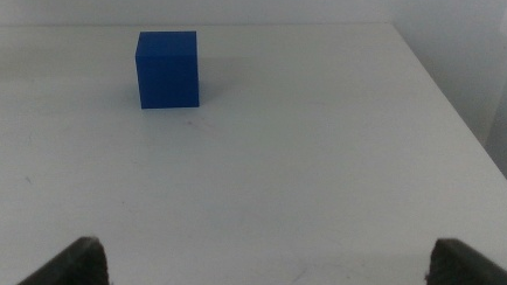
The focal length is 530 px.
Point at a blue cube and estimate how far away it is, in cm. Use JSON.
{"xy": [169, 69], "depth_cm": 44.9}
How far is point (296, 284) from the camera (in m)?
0.302
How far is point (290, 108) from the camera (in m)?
0.475
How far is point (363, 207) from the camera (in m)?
0.359
